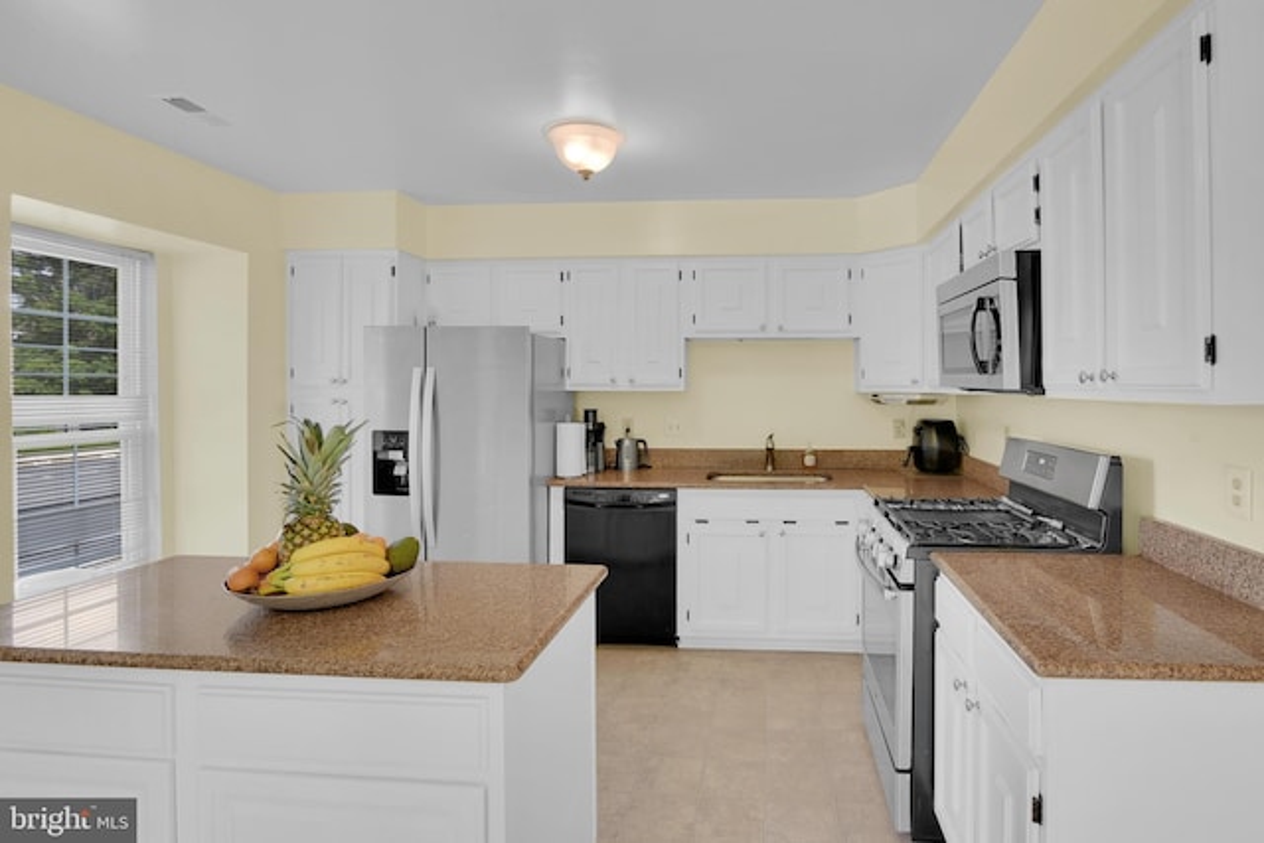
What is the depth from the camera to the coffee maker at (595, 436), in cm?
483.6
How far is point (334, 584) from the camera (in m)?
1.813
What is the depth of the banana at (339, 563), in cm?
184.2
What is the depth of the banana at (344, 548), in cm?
186.1
